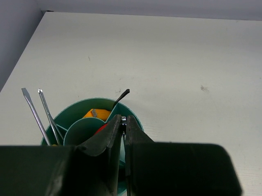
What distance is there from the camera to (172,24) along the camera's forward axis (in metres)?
0.478

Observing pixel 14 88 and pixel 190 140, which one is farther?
pixel 14 88

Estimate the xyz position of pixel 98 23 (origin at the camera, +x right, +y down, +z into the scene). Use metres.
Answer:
(-0.095, -0.239, 0.491)

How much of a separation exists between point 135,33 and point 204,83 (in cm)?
23.7

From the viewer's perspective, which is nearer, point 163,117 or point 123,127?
point 123,127

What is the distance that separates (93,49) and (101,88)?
0.429ft

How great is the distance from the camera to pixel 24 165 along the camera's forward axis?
3.1 centimetres

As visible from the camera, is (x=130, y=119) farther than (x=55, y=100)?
No

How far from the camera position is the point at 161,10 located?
19.71 inches

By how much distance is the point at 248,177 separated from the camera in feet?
0.098

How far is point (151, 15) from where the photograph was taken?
517 mm

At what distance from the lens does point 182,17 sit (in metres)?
0.510

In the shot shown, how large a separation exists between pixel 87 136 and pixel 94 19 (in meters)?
0.405

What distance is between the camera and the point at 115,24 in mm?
485

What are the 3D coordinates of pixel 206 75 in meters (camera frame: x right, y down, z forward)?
(0.185, -0.061, 0.382)

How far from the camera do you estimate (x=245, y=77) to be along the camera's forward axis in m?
0.375

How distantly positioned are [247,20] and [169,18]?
245 millimetres
